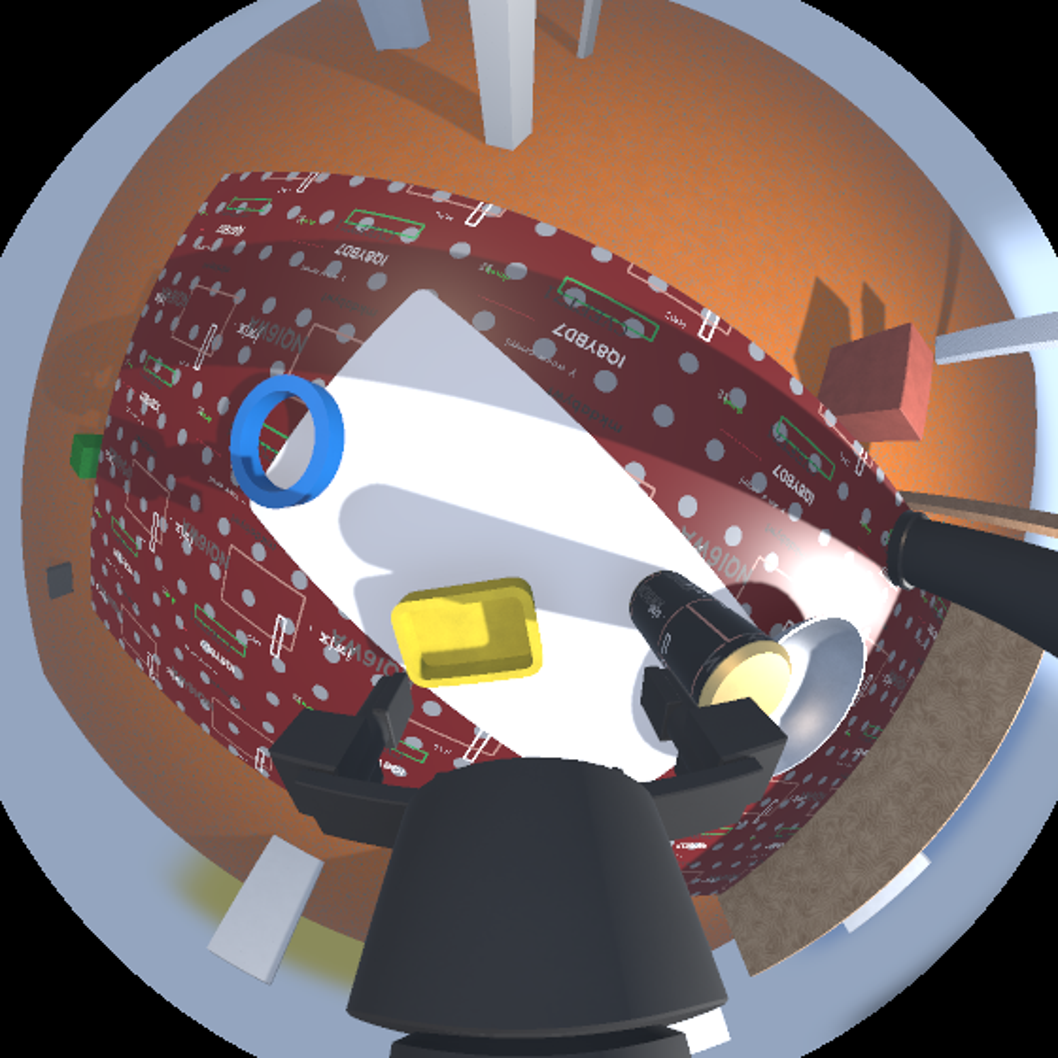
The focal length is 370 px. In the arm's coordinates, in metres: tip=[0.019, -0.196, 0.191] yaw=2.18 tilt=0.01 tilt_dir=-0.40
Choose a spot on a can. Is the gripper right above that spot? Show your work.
Can: at (709, 643)
Where the gripper would land: (525, 595)
Gap right in the image ~ 0.086 m
Gap up in the image ~ 0.002 m
Image right, in the arm's axes = (cos(yaw), sin(yaw)) = (cos(2.18), sin(2.18)) = (-0.572, 0.820)
Image up, in the arm's axes = (-sin(yaw), cos(yaw)) = (-0.820, -0.572)
Move = gap right * image right + gap up * image up = 0.086 * (-0.572, 0.820) + 0.002 * (-0.820, -0.572) = (-0.051, 0.069) m
Target = tip + move = (0.019, -0.196) + (-0.051, 0.069) = (-0.032, -0.127) m
Distance to move = sqrt((-0.051)**2 + 0.069**2) = 0.086 m
Lined up (within 0.02 m)? 0.086 >= 0.02, so no
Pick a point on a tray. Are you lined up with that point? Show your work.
Tray: at (469, 633)
Where the gripper would land: (525, 595)
Gap right in the image ~ -0.043 m
Gap up in the image ~ -0.037 m
Image right, in the arm's axes = (cos(yaw), sin(yaw)) = (cos(2.18), sin(2.18)) = (-0.572, 0.820)
Image up, in the arm's axes = (-sin(yaw), cos(yaw)) = (-0.820, -0.572)
Move = gap right * image right + gap up * image up = -0.043 * (-0.572, 0.820) + (-0.037) * (-0.820, -0.572) = (0.055, -0.014) m
Target = tip + move = (0.019, -0.196) + (0.055, -0.014) = (0.074, -0.210) m
Distance to move = sqrt(0.055**2 + (-0.014)**2) = 0.057 m
Lined up (within 0.02 m)? 0.057 >= 0.02, so no
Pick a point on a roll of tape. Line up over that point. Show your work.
Roll of tape: at (252, 431)
Where the gripper would land: (525, 595)
Gap right in the image ~ -0.220 m
Gap up in the image ~ 0.128 m
Image right, in the arm's axes = (cos(yaw), sin(yaw)) = (cos(2.18), sin(2.18)) = (-0.572, 0.820)
Image up, in the arm's axes = (-sin(yaw), cos(yaw)) = (-0.820, -0.572)
Move = gap right * image right + gap up * image up = -0.220 * (-0.572, 0.820) + 0.128 * (-0.820, -0.572) = (0.021, -0.254) m
Target = tip + move = (0.019, -0.196) + (0.021, -0.254) = (0.040, -0.450) m
Distance to move = sqrt(0.021**2 + (-0.254)**2) = 0.255 m
Lined up already (within 0.02 m)? 0.255 >= 0.02, so no
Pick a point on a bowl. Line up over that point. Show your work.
Bowl: at (819, 682)
Where the gripper would land: (525, 595)
Gap right in the image ~ 0.297 m
Gap up in the image ~ -0.124 m
Image right, in the arm's axes = (cos(yaw), sin(yaw)) = (cos(2.18), sin(2.18)) = (-0.572, 0.820)
Image up, in the arm's axes = (-sin(yaw), cos(yaw)) = (-0.820, -0.572)
Move = gap right * image right + gap up * image up = 0.297 * (-0.572, 0.820) + (-0.124) * (-0.820, -0.572) = (-0.068, 0.314) m
Target = tip + move = (0.019, -0.196) + (-0.068, 0.314) = (-0.049, 0.118) m
Distance to move = sqrt((-0.068)**2 + 0.314**2) = 0.321 m
Lined up already (within 0.02 m)? 0.321 >= 0.02, so no
